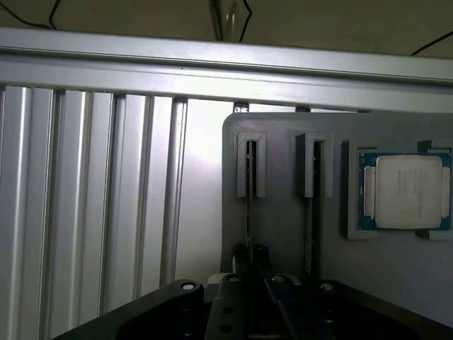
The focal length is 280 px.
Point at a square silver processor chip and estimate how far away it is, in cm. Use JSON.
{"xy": [408, 191], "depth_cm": 15.6}
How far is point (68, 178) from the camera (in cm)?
18.1
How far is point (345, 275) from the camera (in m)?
0.171
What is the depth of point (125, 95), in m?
0.180
